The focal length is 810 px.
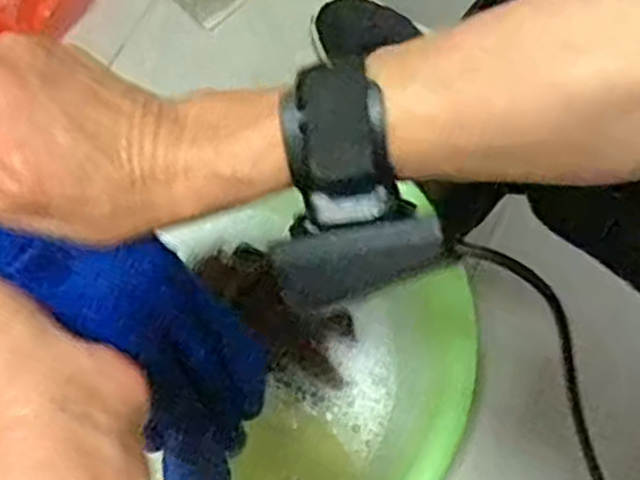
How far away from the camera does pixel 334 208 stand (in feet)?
0.99

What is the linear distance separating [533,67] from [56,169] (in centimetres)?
16.3

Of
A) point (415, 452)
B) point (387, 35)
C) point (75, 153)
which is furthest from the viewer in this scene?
point (387, 35)

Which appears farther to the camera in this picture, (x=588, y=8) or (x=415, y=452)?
(x=415, y=452)

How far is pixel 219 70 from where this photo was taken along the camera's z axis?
2.645 ft

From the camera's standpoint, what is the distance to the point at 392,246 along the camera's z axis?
302 mm

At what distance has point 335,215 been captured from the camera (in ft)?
0.99

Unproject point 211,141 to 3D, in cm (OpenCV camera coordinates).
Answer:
(-3.9, -3.5, 29.4)

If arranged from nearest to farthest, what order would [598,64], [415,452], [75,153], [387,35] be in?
[598,64], [75,153], [415,452], [387,35]

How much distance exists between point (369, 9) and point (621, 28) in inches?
22.27

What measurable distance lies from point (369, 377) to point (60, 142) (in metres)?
0.41

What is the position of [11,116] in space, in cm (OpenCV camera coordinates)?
(-10.4, -4.2, 27.6)

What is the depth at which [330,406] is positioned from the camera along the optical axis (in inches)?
25.19

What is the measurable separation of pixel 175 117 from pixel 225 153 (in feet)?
0.09

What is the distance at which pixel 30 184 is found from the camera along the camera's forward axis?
0.28 metres

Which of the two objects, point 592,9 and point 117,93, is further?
point 117,93

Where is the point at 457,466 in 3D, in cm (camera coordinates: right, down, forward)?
(10.7, 17.7, 62.8)

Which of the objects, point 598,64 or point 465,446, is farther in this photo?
point 465,446

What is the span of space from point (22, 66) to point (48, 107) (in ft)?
0.06

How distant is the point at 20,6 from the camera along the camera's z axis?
0.77 m

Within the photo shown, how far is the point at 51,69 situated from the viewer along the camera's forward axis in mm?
290

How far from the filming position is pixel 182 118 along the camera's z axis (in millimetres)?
302
